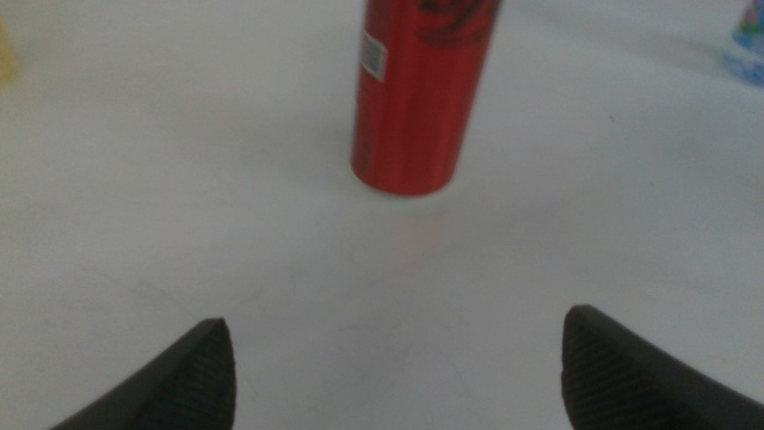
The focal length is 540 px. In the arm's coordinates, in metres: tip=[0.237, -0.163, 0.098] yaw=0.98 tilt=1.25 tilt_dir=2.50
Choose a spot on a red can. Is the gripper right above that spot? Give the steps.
Red can: pixel (417, 97)
Where the gripper would land: below the image
Error right in the image ≈ 0.013 m
Error up in the image ≈ 0.140 m
Image right, in the arm's axes = (cos(yaw), sin(yaw)) = (cos(0.98), sin(0.98)) = (0.557, 0.830)
Image up, in the arm's axes = (-sin(yaw), cos(yaw)) = (-0.830, 0.557)
Move = error right × image right + error up × image up = 0.013 × (0.557, 0.830) + 0.140 × (-0.830, 0.557) = (-0.109, 0.089) m
New position = tip + move = (0.237, -0.163) + (-0.109, 0.089) = (0.128, -0.074) m
Length of the move = √((-0.109)² + 0.089²) = 0.141 m
Lined up (within 0.02 m)? 0.141 ≥ 0.02, so no
